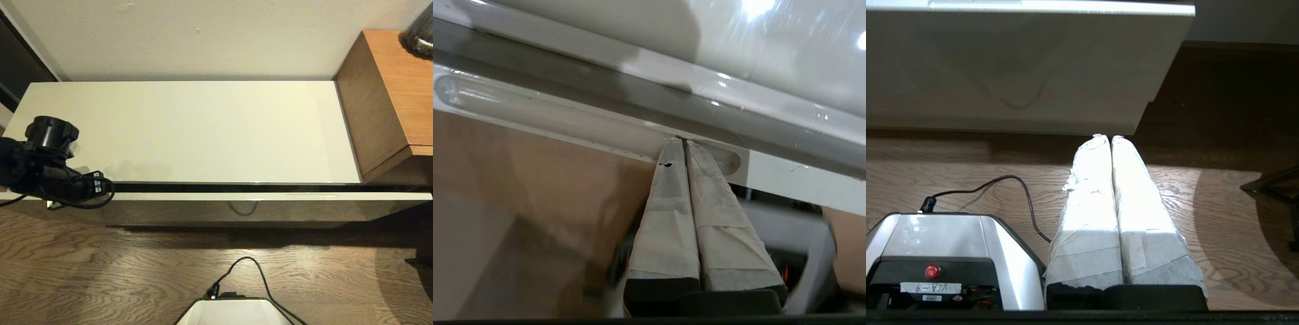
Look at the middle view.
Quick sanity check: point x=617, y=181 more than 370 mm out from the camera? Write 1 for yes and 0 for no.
1
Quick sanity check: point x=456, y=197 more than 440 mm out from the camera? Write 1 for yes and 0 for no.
1
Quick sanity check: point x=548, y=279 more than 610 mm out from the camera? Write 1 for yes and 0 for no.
1
